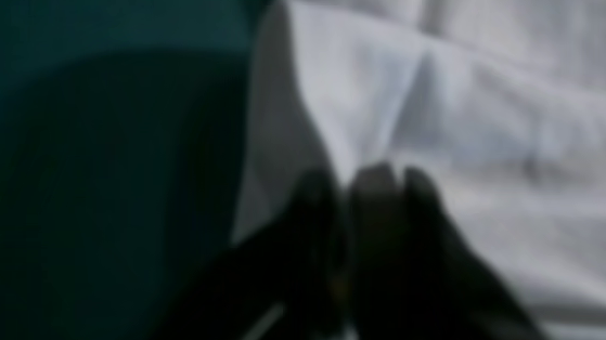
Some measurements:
<question>Which has the lower depth value, point 24,106 or point 391,259? Format: JSON</question>
<answer>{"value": "point 391,259"}</answer>
<question>I need to know which of point 38,51 and point 438,223 is farther from the camera. Format: JSON</question>
<answer>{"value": "point 38,51"}</answer>
<question>Checking: how far is point 430,230 from my camera right now, in centimetres? Format: JSON</question>
<answer>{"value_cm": 8.9}</answer>
<question>Length of the straight line joining point 24,106 and point 438,223, in centimetres? Format: JSON</question>
<answer>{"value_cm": 8.7}</answer>
<question>What's the spatial distance between point 391,259 and point 38,51, in centimetres? Format: JSON</question>
<answer>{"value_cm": 8.4}</answer>
